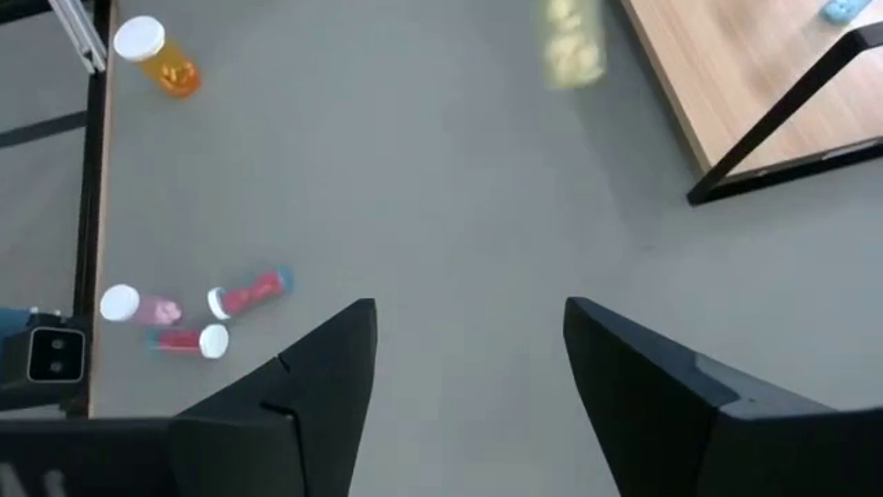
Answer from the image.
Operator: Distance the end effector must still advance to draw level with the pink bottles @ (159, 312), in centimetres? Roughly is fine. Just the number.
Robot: 23
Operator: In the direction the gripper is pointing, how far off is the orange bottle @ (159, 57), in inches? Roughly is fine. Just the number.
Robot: 14
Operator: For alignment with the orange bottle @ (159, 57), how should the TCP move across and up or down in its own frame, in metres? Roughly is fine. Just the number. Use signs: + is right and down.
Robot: -0.27, -0.07
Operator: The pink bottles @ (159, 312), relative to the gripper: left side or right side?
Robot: left
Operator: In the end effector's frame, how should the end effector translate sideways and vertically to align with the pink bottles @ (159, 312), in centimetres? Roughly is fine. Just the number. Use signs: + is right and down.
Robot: -24, 13
